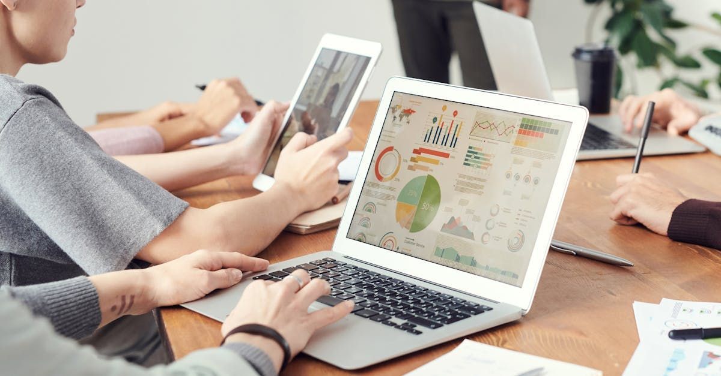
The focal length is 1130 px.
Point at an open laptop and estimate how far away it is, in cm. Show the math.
Pixel: (437, 221)
Edges: (307, 354), (555, 103)
Size in the image = √((555 - 307)² + (354 - 103)²) = 353 px
Real size ≈ 37.3 cm
Distance from the camera = focal length · real size / size in the image = 1130 · 37.3 / 353 = 119.4 cm
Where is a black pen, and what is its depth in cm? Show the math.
Pixel: (643, 137)
Edges: (634, 173), (652, 101)
Size in the image = √((652 - 634)² + (173 - 101)²) = 74 px
Real size ≈ 9.6 cm
Distance from the camera = focal length · real size / size in the image = 1130 · 9.6 / 74 = 146.6 cm
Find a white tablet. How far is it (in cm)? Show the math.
Pixel: (325, 94)
Edges: (257, 188), (363, 41)
Size in the image = √((363 - 257)² + (188 - 41)²) = 181 px
Real size ≈ 24.1 cm
Distance from the camera = focal length · real size / size in the image = 1130 · 24.1 / 181 = 150.5 cm
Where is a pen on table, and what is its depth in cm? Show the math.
Pixel: (588, 253)
Edges: (551, 244), (633, 264)
Size in the image = √((633 - 551)² + (264 - 244)²) = 84 px
Real size ≈ 9.6 cm
Distance from the camera = focal length · real size / size in the image = 1130 · 9.6 / 84 = 129.1 cm
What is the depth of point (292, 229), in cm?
138.4
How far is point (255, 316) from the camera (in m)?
1.080
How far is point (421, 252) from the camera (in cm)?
122.0
